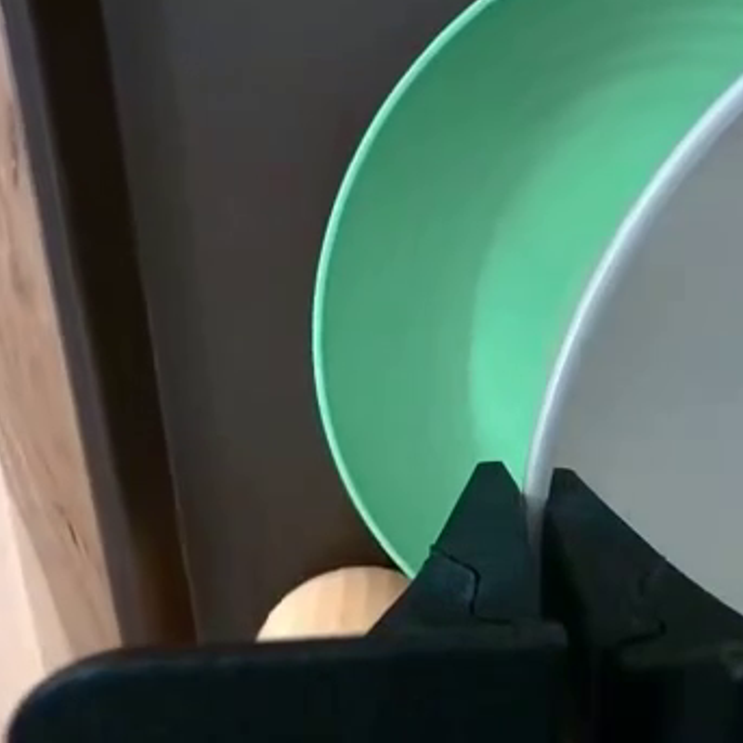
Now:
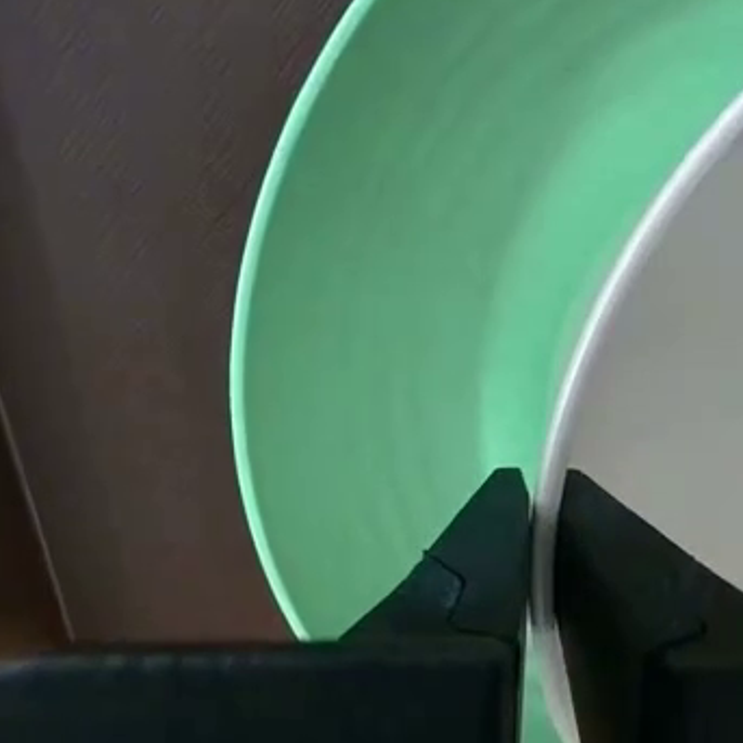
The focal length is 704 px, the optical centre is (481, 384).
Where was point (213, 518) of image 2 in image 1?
[283, 409]
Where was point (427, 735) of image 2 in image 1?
on the gripper
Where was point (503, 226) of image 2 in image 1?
[499, 216]
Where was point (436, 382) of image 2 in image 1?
[447, 320]
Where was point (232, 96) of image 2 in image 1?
[328, 119]
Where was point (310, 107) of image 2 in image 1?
[385, 130]
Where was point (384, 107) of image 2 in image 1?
[428, 133]
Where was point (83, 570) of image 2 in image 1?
[189, 439]
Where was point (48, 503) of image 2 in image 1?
[172, 387]
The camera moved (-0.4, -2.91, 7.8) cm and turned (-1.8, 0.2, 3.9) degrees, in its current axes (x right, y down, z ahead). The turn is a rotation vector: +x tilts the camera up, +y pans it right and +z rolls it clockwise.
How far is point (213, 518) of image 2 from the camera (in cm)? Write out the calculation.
In image 1: (283, 409)
Lens distortion: small
Corrected for the turn = (283, 409) rotated by (1.8, -0.2, -3.9) degrees = (282, 400)
Disparity in y = 400 - 518 = -118 px
Pixels from centre = 400 - 384 = 16 px
Depth = (focal length · move down - pixels from centre · move ahead) / disparity = (704 · (-2.91) - 16 · 7.8) / (-118) = (-2048.64 - 124.8) / (-118) = -2173.44 / (-118) = 18.4 cm
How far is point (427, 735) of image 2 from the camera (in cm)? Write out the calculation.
In image 1: it moves with the camera, so can't triangulate
Depth by eye ≈ 3.5 cm
